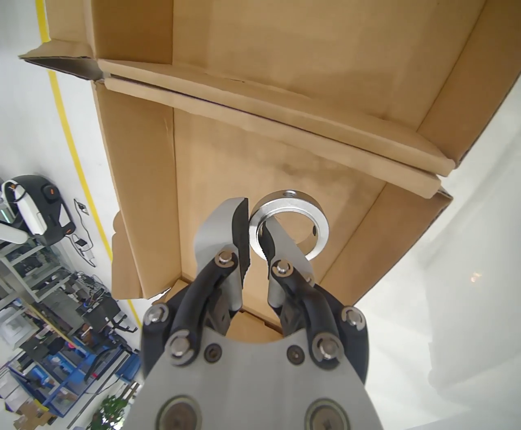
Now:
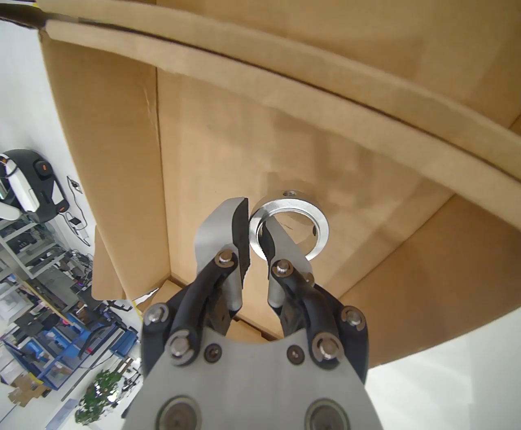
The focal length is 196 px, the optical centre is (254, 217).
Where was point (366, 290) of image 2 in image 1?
[342, 262]
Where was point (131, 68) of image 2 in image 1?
[156, 105]
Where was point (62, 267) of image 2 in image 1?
[67, 290]
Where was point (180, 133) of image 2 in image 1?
[191, 151]
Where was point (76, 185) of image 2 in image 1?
[83, 207]
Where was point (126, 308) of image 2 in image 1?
[131, 330]
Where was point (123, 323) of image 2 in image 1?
[128, 345]
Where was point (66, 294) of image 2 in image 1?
[72, 316]
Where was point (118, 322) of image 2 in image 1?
[123, 345]
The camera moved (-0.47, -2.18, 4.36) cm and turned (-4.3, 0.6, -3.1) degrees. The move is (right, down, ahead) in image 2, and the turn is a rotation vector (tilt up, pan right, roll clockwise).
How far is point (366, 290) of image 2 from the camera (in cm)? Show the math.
Match in image 1: (342, 262)
Lens distortion: small
Corrected for the turn = (342, 262) rotated by (4.3, -0.6, 3.1) degrees = (336, 251)
Disparity in y = 251 − 290 = -39 px
Pixels from centre = 251 − 217 = 34 px
Depth = (focal length × move down − pixels from centre × move ahead) / disparity = (196 × (-2.18) − 34 × 4.36) / (-39) = (-427.28 − 148.24) / (-39) = -575.52 / (-39) = 14.8 cm
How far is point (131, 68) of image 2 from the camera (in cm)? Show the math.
Match in image 1: (156, 105)
Lens distortion: too large to triangulate
Depth ≈ 11.9 cm
